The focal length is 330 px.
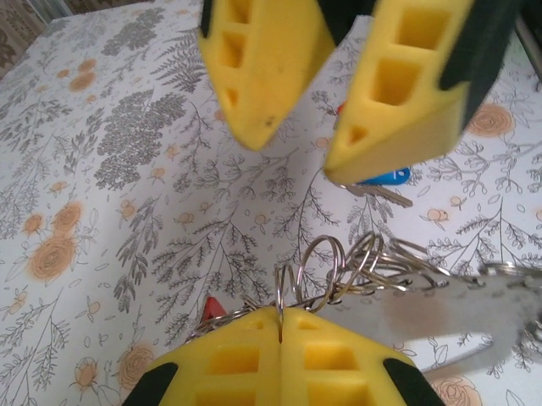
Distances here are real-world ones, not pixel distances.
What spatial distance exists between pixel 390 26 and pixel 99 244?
0.968 feet

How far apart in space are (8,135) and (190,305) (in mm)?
376

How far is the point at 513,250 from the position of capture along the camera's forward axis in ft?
0.710

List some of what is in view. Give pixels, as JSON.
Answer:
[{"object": "silver keyring", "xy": [426, 264]}, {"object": "blue-headed key", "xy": [383, 177]}]

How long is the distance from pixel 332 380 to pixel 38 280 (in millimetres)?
317

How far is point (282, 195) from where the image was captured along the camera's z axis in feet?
0.921

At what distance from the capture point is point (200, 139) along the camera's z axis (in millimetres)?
343

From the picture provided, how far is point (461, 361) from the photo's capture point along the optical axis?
0.621 ft

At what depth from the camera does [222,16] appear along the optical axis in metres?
0.103

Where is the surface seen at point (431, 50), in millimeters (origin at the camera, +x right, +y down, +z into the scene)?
(35, -34, 72)

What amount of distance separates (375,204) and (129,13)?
0.550 metres

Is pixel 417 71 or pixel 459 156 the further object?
pixel 459 156

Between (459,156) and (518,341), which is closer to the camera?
(518,341)

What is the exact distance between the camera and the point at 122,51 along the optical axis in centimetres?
48.7

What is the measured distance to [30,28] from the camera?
0.610 metres

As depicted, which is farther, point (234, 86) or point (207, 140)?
point (207, 140)

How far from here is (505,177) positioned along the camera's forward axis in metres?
0.246

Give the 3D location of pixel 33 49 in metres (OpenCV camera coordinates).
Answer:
(-0.411, -0.264, 0.559)
